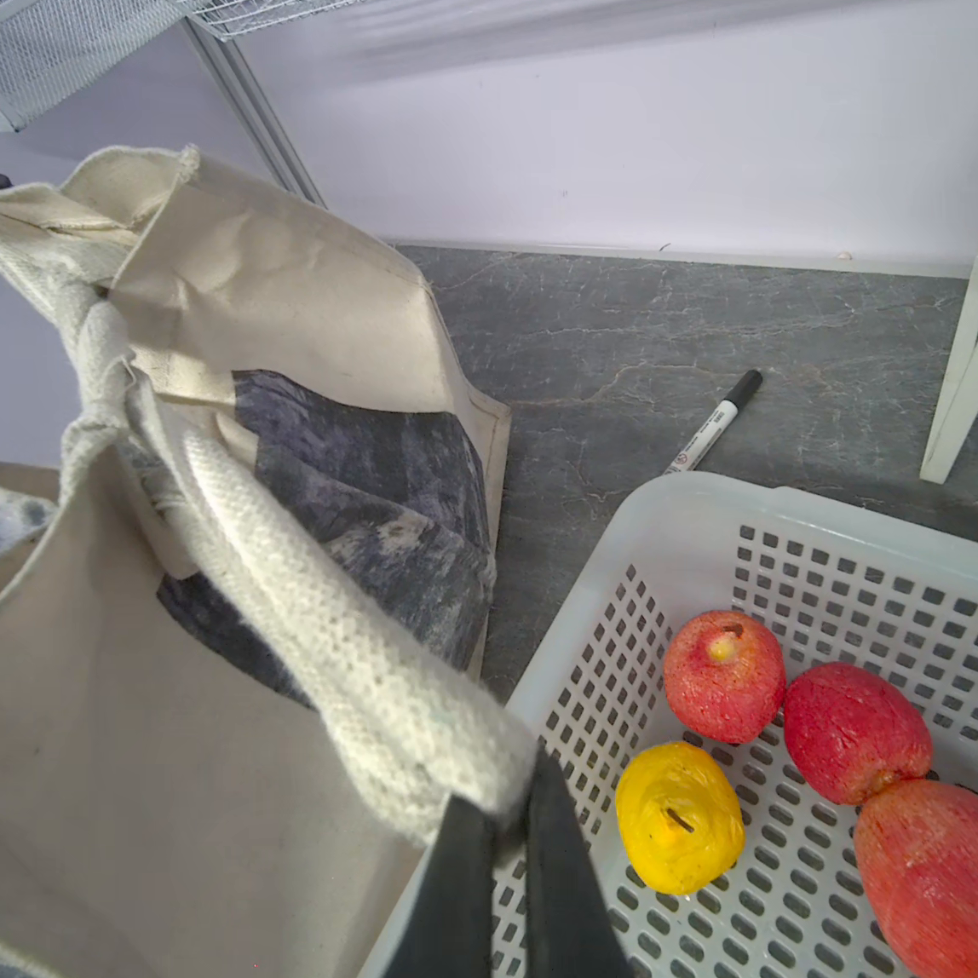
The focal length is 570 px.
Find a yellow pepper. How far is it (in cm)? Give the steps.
Location: (675, 798)
Edges: (622, 837), (737, 798)
Span in the image = sqrt((737 - 622)^2 + (837 - 798)^2) = 121 px
Physical span: about 5.2 cm
Depth = focal length * physical span / span in the image = 570 * 5.2 / 121 = 24.5 cm
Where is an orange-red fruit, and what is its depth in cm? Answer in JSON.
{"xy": [953, 873], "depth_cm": 19.7}
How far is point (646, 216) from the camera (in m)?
0.566
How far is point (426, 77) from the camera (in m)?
0.578
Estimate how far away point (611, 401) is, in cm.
46.6
